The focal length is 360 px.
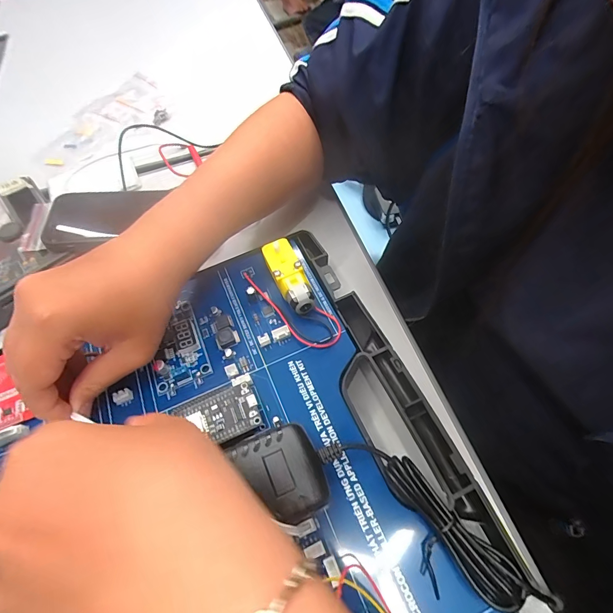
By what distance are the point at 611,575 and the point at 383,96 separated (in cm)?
35.3

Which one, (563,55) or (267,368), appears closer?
(563,55)

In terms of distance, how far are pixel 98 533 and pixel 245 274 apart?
0.709 ft

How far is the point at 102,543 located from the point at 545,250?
0.245 metres

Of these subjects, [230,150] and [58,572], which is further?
[230,150]

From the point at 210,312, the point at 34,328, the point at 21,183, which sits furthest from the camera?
the point at 21,183

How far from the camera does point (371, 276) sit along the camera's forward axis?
33.7 centimetres

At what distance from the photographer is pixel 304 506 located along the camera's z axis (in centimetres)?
18.8

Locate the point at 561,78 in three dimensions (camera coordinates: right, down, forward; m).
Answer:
(0.114, -0.102, 0.162)

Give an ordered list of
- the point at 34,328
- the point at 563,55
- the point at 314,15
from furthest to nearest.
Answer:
the point at 314,15 → the point at 34,328 → the point at 563,55

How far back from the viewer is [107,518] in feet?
0.369

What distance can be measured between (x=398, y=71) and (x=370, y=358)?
19.4 cm

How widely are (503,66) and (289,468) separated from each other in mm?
231

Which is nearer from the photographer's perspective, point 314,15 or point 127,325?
point 127,325

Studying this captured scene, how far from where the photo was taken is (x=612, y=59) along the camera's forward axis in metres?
0.148

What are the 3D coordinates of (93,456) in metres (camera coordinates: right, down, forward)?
(-0.073, 0.051, 0.124)

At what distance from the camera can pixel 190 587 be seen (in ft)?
0.332

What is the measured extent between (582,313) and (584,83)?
11.6 centimetres

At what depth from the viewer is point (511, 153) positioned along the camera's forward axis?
184 millimetres

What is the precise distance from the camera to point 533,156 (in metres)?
0.179

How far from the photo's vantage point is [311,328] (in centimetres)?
27.3

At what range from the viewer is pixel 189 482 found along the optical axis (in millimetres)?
125

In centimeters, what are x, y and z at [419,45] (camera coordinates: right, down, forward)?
(7.0, -16.2, 22.5)
